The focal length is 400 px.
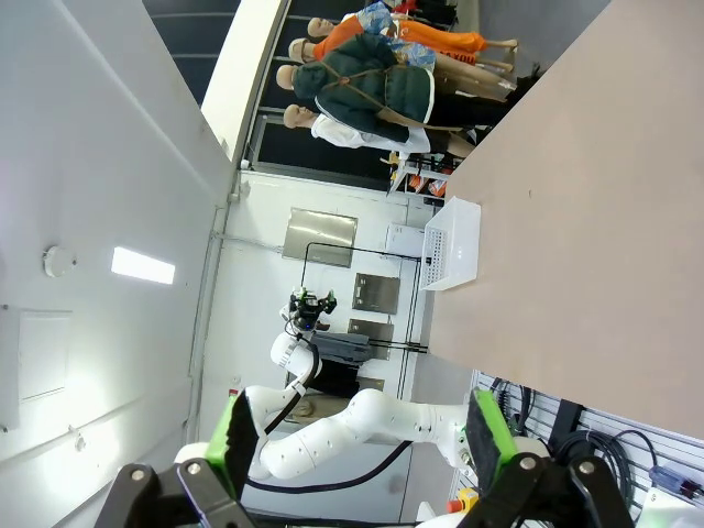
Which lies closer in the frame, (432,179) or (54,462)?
(54,462)

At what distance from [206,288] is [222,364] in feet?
2.69

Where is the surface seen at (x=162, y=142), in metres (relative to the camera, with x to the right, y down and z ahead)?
(-1.352, -0.964, 2.474)

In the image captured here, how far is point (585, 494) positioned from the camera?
76 millimetres

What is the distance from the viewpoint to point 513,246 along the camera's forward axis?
760mm

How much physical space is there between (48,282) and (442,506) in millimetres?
3008

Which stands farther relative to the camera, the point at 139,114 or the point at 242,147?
the point at 242,147

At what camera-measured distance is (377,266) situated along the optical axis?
166.89 inches

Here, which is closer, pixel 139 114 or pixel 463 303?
pixel 463 303

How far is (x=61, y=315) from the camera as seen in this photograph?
5.339 feet

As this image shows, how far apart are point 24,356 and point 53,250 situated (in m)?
0.52

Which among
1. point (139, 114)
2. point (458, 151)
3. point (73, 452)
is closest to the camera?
point (73, 452)

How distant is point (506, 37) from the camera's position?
2.83 metres

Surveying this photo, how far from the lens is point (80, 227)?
1736 millimetres

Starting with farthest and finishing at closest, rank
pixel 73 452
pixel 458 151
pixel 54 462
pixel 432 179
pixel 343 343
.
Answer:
pixel 343 343
pixel 432 179
pixel 458 151
pixel 73 452
pixel 54 462

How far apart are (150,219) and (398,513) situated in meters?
3.59

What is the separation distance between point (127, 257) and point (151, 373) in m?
1.02

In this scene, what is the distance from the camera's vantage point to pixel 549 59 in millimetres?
2114

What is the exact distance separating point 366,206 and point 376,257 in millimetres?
592

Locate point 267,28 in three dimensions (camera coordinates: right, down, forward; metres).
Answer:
(-1.073, -3.115, 4.185)

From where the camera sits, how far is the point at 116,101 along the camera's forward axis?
179.4 centimetres

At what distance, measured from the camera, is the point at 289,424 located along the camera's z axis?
3.87 metres

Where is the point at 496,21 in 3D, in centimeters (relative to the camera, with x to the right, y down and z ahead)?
(133.5, -242.4, 303.3)
